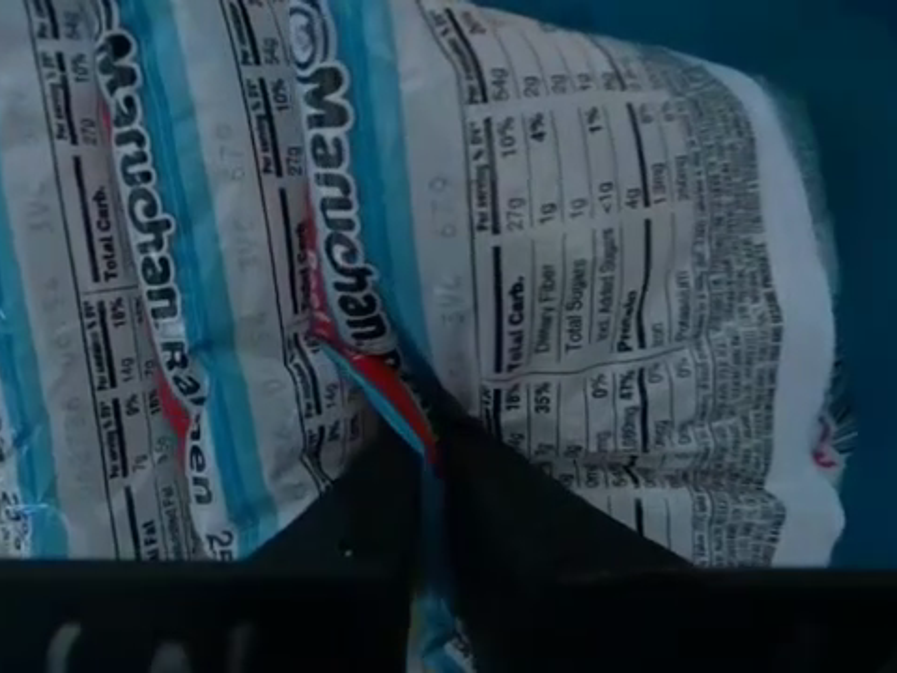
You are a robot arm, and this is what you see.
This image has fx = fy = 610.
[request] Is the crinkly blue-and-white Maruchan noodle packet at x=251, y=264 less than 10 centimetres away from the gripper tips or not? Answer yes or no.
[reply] yes
